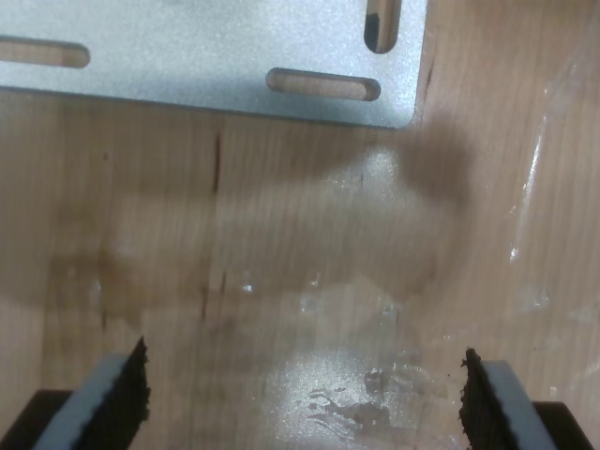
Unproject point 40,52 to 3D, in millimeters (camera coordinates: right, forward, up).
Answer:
(-69, 149, 44)

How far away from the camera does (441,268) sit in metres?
0.18

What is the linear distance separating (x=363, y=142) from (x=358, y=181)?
0.01 meters

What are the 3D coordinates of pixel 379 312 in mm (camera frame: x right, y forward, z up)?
(22, 177, -28)

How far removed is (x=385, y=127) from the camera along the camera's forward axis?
162 millimetres

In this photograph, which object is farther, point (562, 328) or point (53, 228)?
point (562, 328)

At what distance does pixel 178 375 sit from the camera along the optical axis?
17.1 cm

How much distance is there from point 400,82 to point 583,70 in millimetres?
58

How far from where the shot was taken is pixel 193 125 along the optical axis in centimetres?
15.9

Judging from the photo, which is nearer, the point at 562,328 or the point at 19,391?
the point at 19,391

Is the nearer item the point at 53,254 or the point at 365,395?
the point at 53,254

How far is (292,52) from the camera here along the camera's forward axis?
15.5 centimetres

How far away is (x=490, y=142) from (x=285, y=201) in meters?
0.06

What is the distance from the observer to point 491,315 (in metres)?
0.18

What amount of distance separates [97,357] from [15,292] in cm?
2.9

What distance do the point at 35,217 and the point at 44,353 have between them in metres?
0.04

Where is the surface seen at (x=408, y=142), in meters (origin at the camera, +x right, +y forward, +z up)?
(0.030, 0.168, 0.024)

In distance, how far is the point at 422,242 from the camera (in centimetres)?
17.5

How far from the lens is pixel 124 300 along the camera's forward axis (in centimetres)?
16.5

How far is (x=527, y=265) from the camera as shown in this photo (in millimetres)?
181

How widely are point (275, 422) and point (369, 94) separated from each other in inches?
4.07
